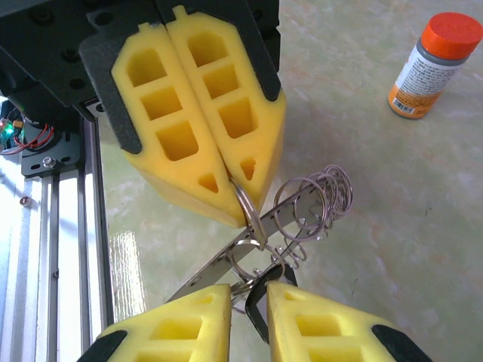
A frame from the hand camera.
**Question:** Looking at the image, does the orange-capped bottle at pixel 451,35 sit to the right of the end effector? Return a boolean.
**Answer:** True

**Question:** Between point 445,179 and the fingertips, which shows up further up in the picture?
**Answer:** Point 445,179

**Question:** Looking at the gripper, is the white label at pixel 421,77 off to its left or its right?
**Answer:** right

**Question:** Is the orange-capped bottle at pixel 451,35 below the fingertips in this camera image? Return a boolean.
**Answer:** False

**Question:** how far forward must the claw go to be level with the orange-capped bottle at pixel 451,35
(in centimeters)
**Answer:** 24.6

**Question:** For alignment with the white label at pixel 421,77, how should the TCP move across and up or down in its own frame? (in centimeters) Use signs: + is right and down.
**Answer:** [19.3, -4.2]

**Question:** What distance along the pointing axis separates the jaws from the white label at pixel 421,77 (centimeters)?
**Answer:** 26.8

